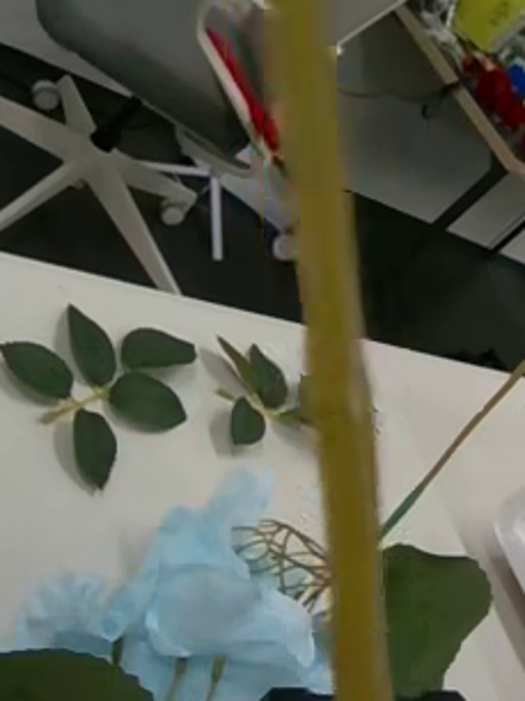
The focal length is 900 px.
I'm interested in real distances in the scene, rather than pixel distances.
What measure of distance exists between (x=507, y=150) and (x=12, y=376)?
1.589 metres

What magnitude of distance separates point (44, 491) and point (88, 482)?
2.6cm

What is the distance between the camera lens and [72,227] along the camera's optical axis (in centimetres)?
187.5

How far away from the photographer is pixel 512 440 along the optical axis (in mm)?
875

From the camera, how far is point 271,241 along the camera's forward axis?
2.484 meters

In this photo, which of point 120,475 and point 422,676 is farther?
point 120,475

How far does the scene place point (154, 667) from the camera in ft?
1.151

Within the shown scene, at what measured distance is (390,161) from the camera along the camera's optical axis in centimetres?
294.2

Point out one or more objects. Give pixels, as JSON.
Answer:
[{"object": "thin tan stem", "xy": [292, 108]}]

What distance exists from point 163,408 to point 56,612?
8.59 inches

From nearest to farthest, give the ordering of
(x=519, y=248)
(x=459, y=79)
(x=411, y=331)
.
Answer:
(x=459, y=79) → (x=411, y=331) → (x=519, y=248)

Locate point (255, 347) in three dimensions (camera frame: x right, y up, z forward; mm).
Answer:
(-4, 3, 664)

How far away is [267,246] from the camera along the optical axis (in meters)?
2.444

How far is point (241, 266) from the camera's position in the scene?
2.294 metres

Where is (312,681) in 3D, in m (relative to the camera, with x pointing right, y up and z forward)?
(0.021, -0.129, 0.364)

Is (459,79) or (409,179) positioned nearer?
(459,79)

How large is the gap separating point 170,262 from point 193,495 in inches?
62.79

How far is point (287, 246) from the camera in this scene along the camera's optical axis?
2.499 m
